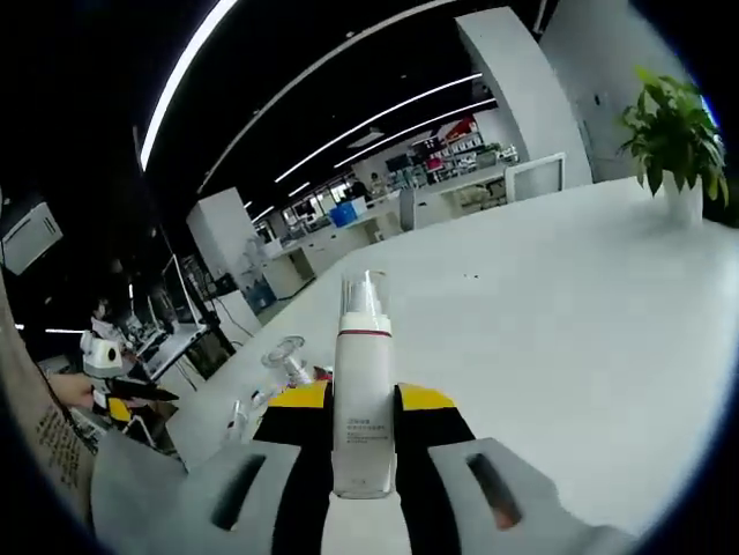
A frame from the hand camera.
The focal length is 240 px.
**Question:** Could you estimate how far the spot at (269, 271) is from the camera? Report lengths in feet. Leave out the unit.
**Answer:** 12.4

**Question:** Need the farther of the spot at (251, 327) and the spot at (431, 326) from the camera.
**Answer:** spot at (251, 327)

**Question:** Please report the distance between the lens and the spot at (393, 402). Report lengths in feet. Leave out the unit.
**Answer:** 0.3

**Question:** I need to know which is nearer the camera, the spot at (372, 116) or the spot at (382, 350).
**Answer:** spot at (382, 350)

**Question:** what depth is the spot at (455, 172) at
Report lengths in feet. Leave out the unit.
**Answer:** 15.3

